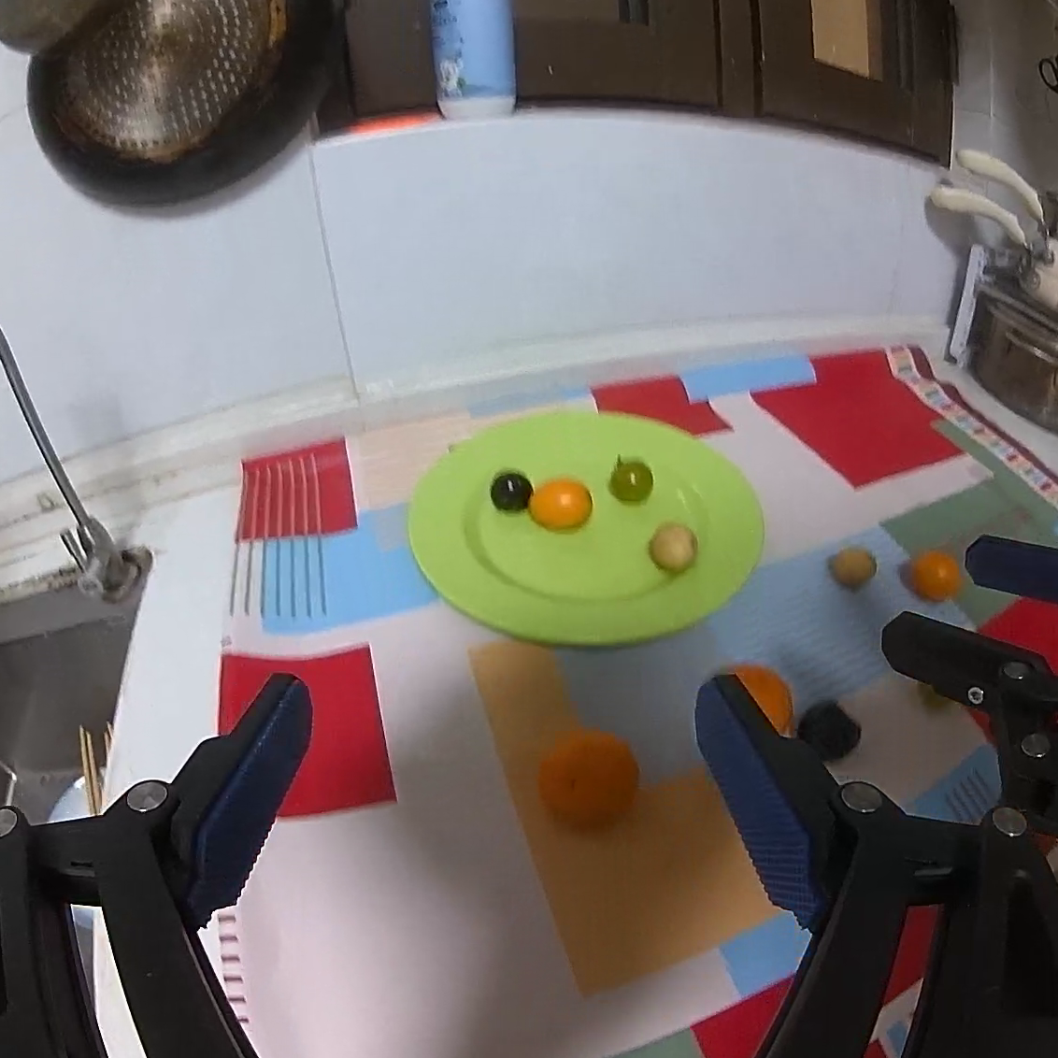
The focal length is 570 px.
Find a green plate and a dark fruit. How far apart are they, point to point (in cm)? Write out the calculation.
Green plate: at (591, 583), depth ≈ 31.8 cm
Dark fruit: at (507, 490), depth ≈ 35.9 cm
Gap across the image ≈ 7.2 cm
Depth gap = 35.9 − 31.8 = 4.1 cm
Straight-line distance = √(gap across the image² + depth gap²) = √(7.2² + 4.1²) = 8.3 cm
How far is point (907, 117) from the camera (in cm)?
42.2
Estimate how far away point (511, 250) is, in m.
0.40
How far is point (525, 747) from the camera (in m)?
0.25
